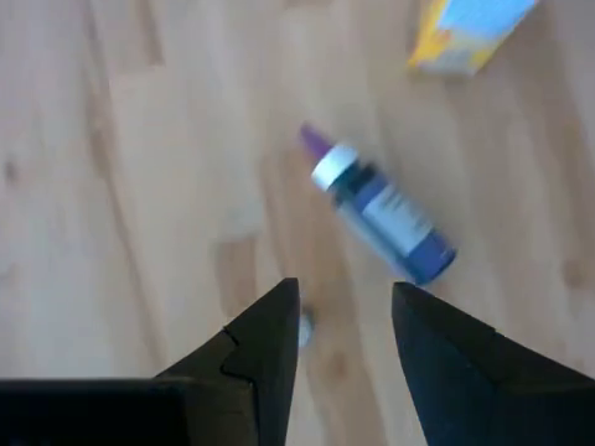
From one end to the other, the violet-capped bottle seen at (384,219) is roughly 11.9 centimetres.
In reality, the violet-capped bottle seen at (384,219) is 3.3 centimetres wide.
